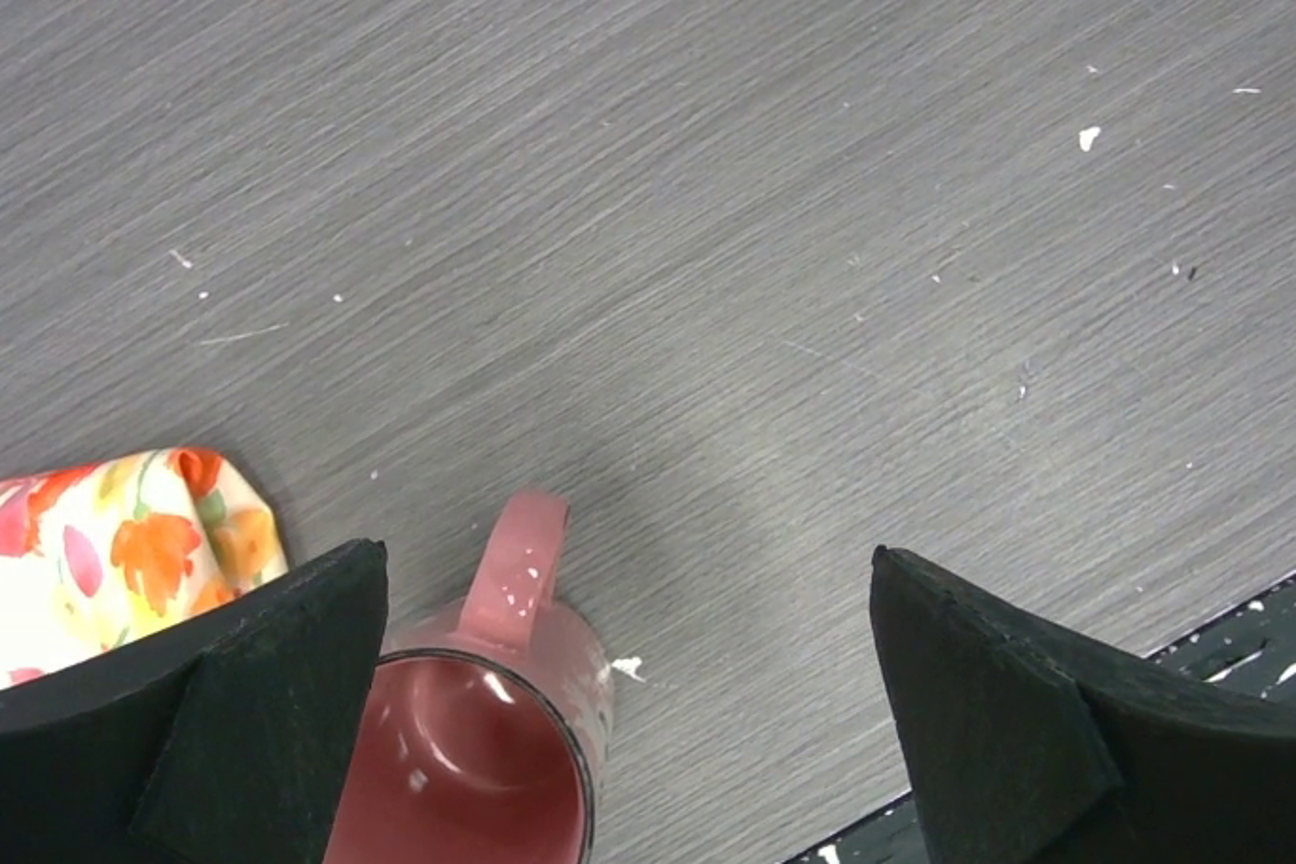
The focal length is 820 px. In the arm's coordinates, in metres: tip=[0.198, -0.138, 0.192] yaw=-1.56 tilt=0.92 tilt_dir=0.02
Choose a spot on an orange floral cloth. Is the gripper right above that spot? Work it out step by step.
Orange floral cloth: pixel (40, 569)
Going straight down, the gripper lands at: (639, 528)
Gap right in the picture ≈ -0.211 m
Gap up in the picture ≈ -0.013 m
Picture right, in the arm's axes = (cos(yaw), sin(yaw)) = (cos(-1.56), sin(-1.56)) = (0.011, -1.000)
Picture up, in the arm's axes = (-sin(yaw), cos(yaw)) = (1.000, 0.011)
Move = gap right · picture right + gap up · picture up = -0.211 · (0.011, -1.000) + (-0.013) · (1.000, 0.011) = (-0.015, 0.211) m
New position = tip + move = (0.198, -0.138) + (-0.015, 0.211) = (0.183, 0.073) m
Distance to move = √((-0.015)² + 0.211²) = 0.212 m
Lined up (within 0.02 m)? 0.212 ≥ 0.02, so no
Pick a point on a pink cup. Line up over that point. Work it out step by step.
Pink cup: pixel (465, 825)
Going straight down, the gripper lands at: (639, 528)
Gap right in the picture ≈ -0.062 m
Gap up in the picture ≈ -0.104 m
Picture right, in the arm's axes = (cos(yaw), sin(yaw)) = (cos(-1.56), sin(-1.56)) = (0.011, -1.000)
Picture up, in the arm's axes = (-sin(yaw), cos(yaw)) = (1.000, 0.011)
Move = gap right · picture right + gap up · picture up = -0.062 · (0.011, -1.000) + (-0.104) · (1.000, 0.011) = (-0.105, 0.061) m
New position = tip + move = (0.198, -0.138) + (-0.105, 0.061) = (0.093, -0.077) m
Distance to move = √((-0.105)² + 0.061²) = 0.121 m
Lined up to begin with (within 0.02 m)? 0.121 ≥ 0.02, so no
